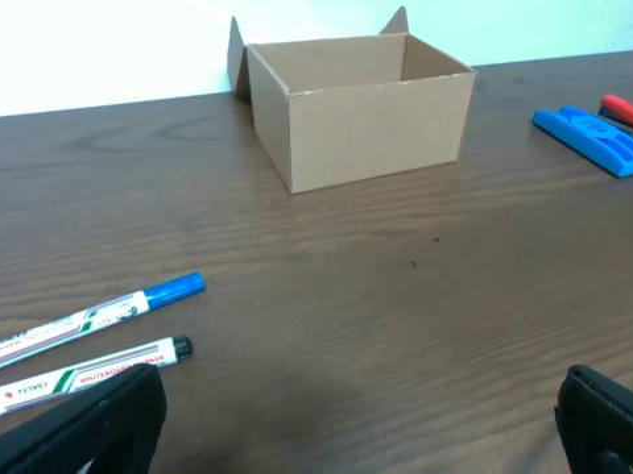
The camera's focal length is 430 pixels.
- Of the container at pixel [361, 112] and the spot at [392, 52], which has the smaller depth?
- I'd say the container at pixel [361, 112].
- Camera-to-spot at [334, 271] range? A rough figure will do.
- I'd estimate 33 centimetres.
- Estimate the camera's range to the spot at [536, 399]. A rough figure will do.
- 25 centimetres.
- Estimate the depth separation of the spot at [342, 48] relative to the spot at [533, 265]. A rough figure will do.
- The spot at [342, 48] sits 14 centimetres further back.
- Say the depth of the spot at [356, 182]. A rough figure will do.
- Estimated at 43 centimetres.
- Distance of the spot at [478, 207] from the lens? A rough figure will do.
- About 40 centimetres.
